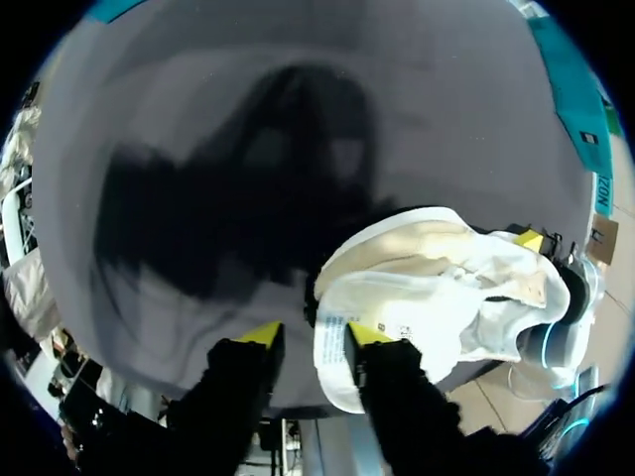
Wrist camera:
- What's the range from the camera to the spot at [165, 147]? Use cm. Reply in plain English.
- The spot at [165, 147] sits 12.5 cm from the camera.
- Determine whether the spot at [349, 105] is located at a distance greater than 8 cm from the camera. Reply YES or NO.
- YES
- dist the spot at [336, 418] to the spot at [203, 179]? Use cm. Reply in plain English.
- The vector from the spot at [336, 418] to the spot at [203, 179] has a length of 42.3 cm.
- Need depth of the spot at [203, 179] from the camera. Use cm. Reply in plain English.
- The spot at [203, 179] has a depth from the camera of 13.9 cm.
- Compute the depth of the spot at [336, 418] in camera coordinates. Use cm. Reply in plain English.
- From where the picture was taken, the spot at [336, 418] is about 28.7 cm away.
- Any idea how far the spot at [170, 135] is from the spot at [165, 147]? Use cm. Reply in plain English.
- The distance from the spot at [170, 135] to the spot at [165, 147] is 1.1 cm.
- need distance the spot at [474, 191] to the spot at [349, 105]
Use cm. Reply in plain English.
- The distance from the spot at [474, 191] to the spot at [349, 105] is 14.7 cm.
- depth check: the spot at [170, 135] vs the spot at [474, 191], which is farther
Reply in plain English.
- Out of the spot at [170, 135] and the spot at [474, 191], the one further from the camera is the spot at [474, 191].
